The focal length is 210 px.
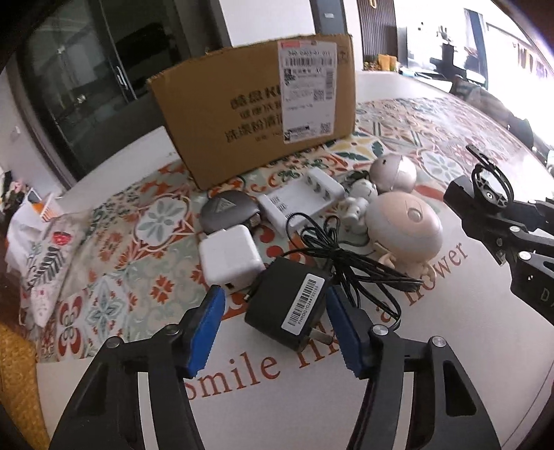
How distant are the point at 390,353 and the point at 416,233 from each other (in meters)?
0.104

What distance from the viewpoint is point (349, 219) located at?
6.74 inches

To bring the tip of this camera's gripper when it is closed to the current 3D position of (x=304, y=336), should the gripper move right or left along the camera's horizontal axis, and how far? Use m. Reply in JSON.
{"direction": "right", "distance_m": 0.018}

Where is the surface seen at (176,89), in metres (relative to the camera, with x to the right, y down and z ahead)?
(-0.094, -0.139, 0.151)

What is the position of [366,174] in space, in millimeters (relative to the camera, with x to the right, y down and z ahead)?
(100, -66, 210)

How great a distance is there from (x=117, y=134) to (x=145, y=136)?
0.142 metres

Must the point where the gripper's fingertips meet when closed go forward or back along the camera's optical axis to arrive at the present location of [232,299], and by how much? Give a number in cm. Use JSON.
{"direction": "forward", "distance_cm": 3.6}

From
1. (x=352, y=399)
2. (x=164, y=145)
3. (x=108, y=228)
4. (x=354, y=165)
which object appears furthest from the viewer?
(x=164, y=145)

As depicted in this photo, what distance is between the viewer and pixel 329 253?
15.1cm

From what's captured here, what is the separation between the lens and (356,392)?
0.107 m

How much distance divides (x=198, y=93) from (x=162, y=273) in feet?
0.601

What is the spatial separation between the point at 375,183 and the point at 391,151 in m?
0.105

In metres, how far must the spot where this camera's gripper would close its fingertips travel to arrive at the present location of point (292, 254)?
0.057

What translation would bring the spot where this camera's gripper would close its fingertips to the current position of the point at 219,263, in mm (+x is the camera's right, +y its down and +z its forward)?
(-41, -14, 24)

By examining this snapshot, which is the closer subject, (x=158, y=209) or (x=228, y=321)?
(x=228, y=321)

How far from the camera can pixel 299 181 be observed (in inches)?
8.61

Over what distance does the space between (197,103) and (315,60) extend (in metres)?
0.140

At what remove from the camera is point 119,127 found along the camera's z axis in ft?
1.632

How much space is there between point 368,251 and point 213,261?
12.8 cm

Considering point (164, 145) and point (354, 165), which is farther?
point (164, 145)

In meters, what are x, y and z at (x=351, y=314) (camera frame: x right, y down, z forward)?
(0.034, 0.035, 0.084)

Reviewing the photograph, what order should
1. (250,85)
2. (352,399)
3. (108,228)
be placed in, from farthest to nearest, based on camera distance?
1. (108,228)
2. (250,85)
3. (352,399)

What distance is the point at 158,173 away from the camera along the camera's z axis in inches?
12.69

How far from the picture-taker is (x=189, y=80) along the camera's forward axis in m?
0.150

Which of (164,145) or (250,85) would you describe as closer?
(250,85)

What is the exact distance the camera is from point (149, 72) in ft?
6.787

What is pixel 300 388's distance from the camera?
0.117 metres
